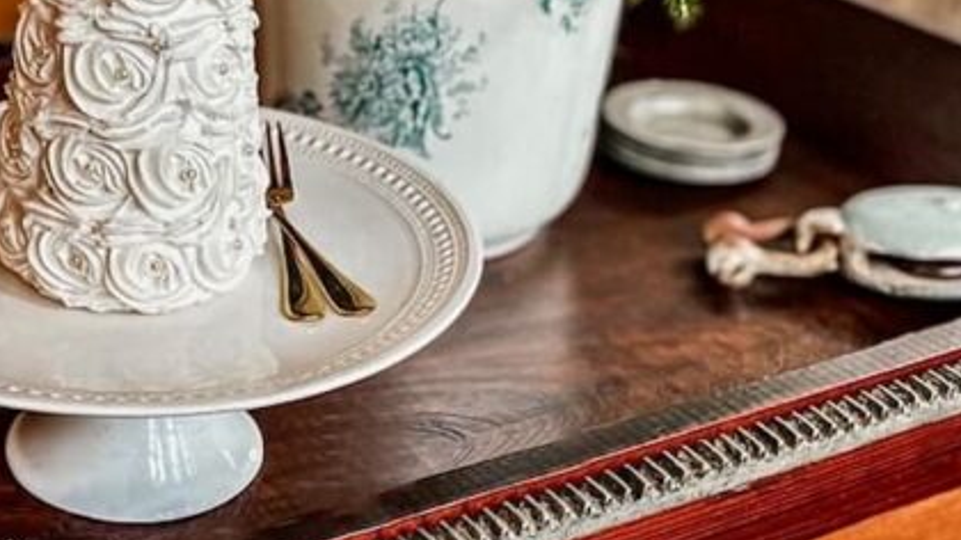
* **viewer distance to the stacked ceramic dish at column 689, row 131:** 148.4 centimetres
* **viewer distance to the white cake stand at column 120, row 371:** 106.4 centimetres
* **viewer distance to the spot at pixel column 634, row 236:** 139.1 centimetres
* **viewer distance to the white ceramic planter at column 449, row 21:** 129.2 centimetres
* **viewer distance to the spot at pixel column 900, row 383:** 117.5 centimetres
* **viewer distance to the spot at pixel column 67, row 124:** 109.5 centimetres
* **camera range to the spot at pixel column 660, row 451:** 112.8 centimetres
